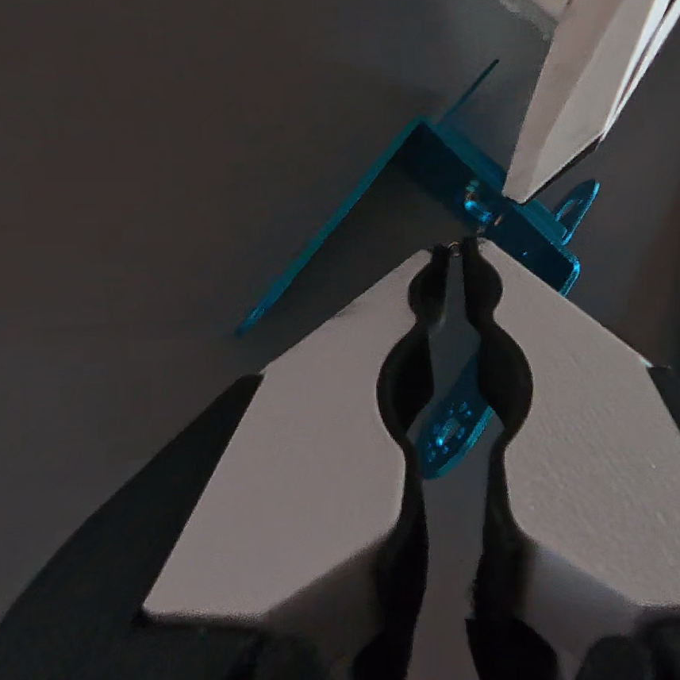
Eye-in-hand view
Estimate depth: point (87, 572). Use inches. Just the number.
3.0
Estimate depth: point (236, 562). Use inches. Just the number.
2.9
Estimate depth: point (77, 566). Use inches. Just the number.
3.0
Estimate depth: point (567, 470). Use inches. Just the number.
3.0
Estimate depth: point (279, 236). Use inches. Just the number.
6.3
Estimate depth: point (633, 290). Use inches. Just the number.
7.4
